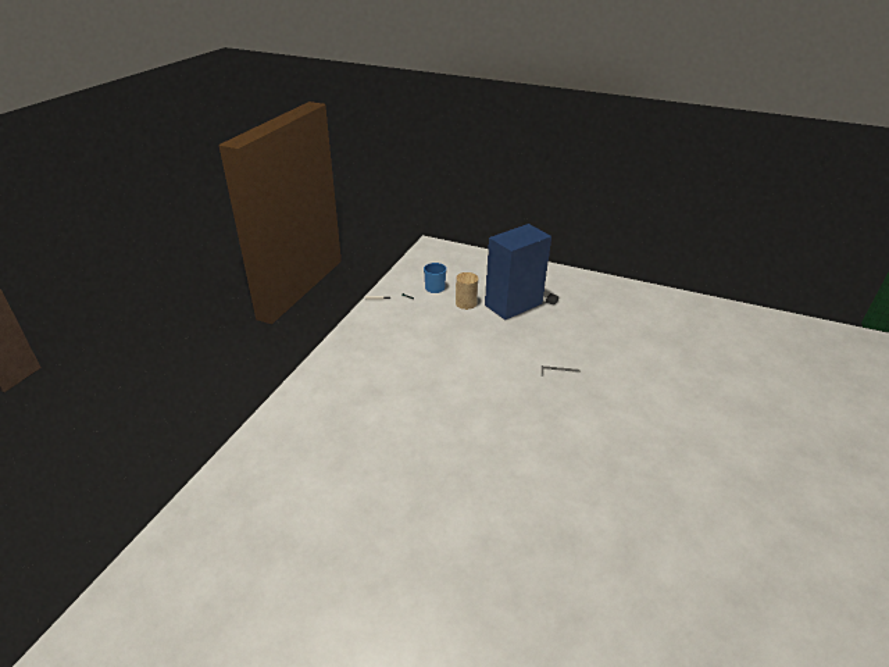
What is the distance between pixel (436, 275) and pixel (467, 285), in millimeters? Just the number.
82
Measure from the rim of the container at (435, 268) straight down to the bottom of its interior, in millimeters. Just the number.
41
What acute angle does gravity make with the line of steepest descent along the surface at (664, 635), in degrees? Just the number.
90
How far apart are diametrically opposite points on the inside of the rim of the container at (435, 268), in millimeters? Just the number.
43
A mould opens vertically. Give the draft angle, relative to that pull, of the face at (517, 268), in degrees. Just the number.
0
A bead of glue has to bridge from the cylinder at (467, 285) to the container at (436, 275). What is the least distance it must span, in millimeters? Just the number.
40
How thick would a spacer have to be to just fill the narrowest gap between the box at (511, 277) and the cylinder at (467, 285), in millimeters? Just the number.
16
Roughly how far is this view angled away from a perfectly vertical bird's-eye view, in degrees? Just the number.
53
